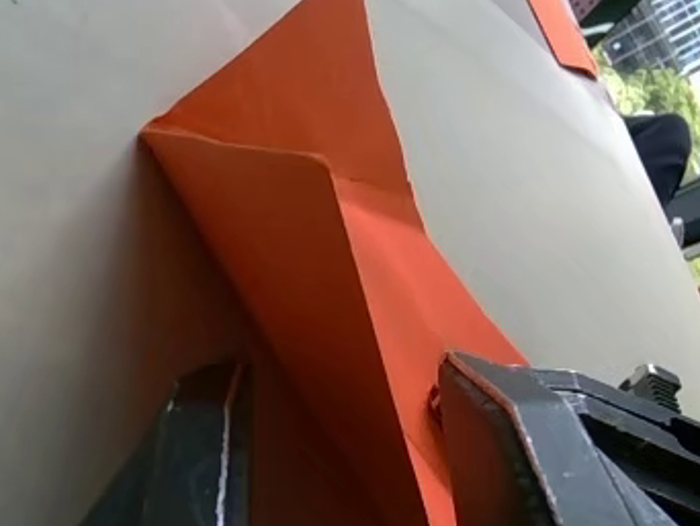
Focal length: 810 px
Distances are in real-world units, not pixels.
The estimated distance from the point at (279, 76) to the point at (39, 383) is 82 mm.
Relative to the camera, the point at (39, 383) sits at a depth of 92 mm.
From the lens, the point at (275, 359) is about 122 mm away.
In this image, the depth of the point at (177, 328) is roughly 114 mm.
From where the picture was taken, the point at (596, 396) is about 169 mm away.
